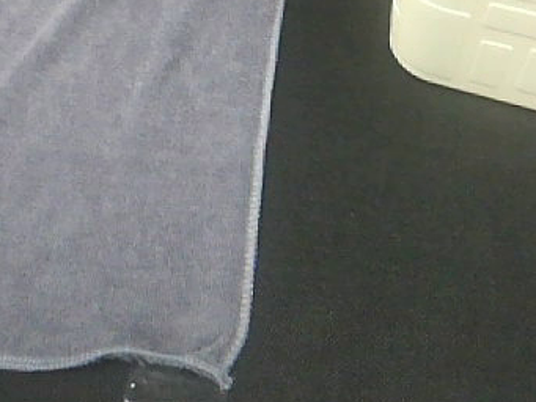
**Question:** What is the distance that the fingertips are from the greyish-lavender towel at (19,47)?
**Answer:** 14.7 inches

